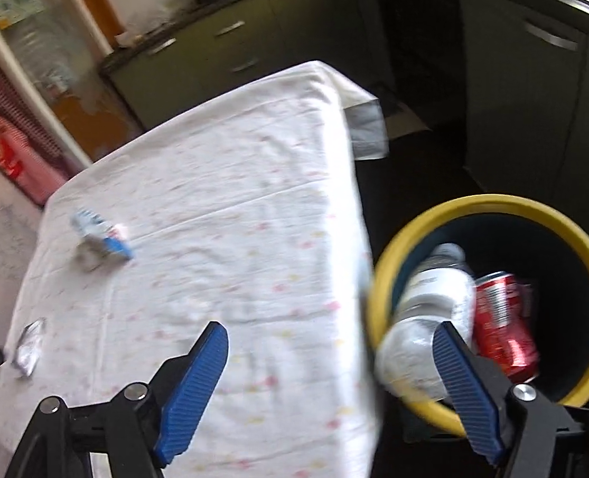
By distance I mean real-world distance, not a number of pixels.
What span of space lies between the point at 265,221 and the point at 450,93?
90.0cm

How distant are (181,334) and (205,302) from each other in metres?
0.036

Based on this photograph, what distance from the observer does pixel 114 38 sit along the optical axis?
139.1 centimetres

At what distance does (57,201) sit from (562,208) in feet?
3.580

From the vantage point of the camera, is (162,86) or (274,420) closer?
(274,420)

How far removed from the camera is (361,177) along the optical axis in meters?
1.239

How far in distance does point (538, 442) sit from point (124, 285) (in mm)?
375

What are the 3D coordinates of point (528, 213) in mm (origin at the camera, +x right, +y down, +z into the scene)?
(229, -26, 259)

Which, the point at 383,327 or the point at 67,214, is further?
the point at 67,214

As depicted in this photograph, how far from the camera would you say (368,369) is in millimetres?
218

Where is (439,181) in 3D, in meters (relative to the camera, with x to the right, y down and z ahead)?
(0.518, -0.209, 1.073)

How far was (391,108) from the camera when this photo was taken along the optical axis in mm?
1426

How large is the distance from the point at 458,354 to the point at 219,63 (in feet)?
5.371

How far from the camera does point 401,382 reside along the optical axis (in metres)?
0.194

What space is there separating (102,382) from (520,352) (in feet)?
1.308

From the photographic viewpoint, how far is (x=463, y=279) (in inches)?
8.79

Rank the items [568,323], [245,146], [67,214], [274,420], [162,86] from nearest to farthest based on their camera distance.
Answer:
[274,420] → [568,323] → [245,146] → [67,214] → [162,86]

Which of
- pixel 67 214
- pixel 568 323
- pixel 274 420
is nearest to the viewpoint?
pixel 274 420

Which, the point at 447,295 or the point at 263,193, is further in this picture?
the point at 263,193

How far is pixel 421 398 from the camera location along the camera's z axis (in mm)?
201

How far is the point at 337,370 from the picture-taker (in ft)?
0.659

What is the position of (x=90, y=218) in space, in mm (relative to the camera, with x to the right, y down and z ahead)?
(-266, -27, 360)

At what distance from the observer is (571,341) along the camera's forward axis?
21.8 cm
